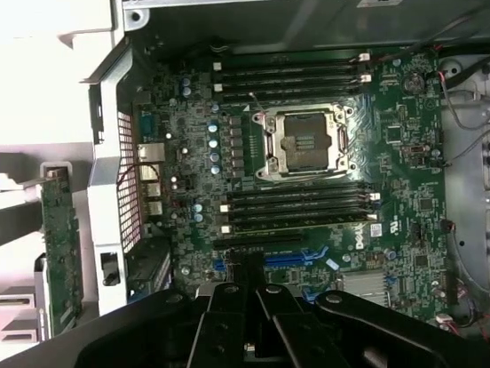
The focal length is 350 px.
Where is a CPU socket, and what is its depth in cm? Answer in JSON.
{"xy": [306, 140], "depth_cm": 34.8}
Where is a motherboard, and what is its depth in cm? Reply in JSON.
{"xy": [300, 158], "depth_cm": 34.8}
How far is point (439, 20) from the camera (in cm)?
28.5
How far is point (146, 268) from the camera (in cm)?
26.6
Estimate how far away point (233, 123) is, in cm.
34.6
